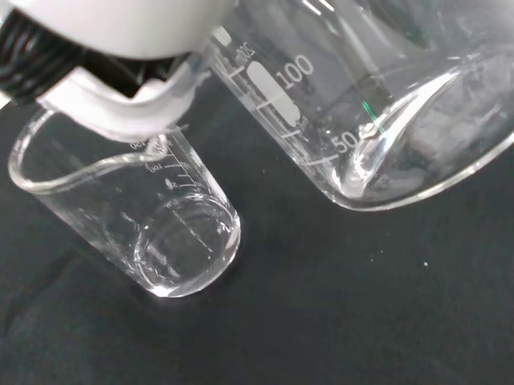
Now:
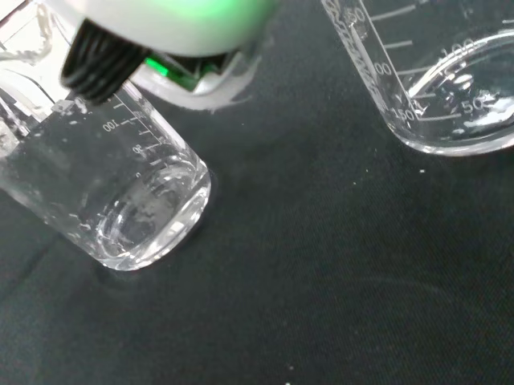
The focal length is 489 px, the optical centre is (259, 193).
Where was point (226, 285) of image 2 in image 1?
[264, 330]
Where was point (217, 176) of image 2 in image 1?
[245, 224]
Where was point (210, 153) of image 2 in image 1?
[234, 193]
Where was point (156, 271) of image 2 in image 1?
[195, 303]
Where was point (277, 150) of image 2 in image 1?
[300, 209]
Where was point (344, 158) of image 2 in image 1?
[360, 235]
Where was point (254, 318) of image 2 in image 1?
[292, 365]
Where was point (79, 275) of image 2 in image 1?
[115, 290]
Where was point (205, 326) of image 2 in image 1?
[249, 364]
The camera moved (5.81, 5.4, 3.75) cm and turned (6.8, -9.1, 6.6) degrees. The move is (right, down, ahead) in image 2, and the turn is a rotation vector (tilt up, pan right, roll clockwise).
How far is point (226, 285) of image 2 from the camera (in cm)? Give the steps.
Match in image 1: (264, 330)
Lens distortion: small
Without the rotation = (264, 330) rotated by (-6.8, 9.1, -6.6) degrees = (365, 392)
Shift in x = 365 - 226 = 139 px
Pixels from centre = 365 - 259 = 106 px
Depth = (focal length * move right - pixels from centre * move ahead) / shift = (489 * 5.81 - 106 * 3.75) / 139 = (2841.09 - 397.5) / 139 = 2443.59 / 139 = 17.6 cm
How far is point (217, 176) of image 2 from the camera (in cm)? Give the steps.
Match in image 1: (245, 224)
Lens distortion: small
Without the rotation = (245, 224) rotated by (-6.8, 9.1, -6.6) degrees = (330, 280)
Shift in x = 330 - 217 = 113 px
Pixels from centre = 330 - 259 = 71 px
Depth = (focal length * move right - pixels from centre * move ahead) / shift = (489 * 5.81 - 71 * 3.75) / 113 = (2841.09 - 266.25) / 113 = 2574.84 / 113 = 22.8 cm
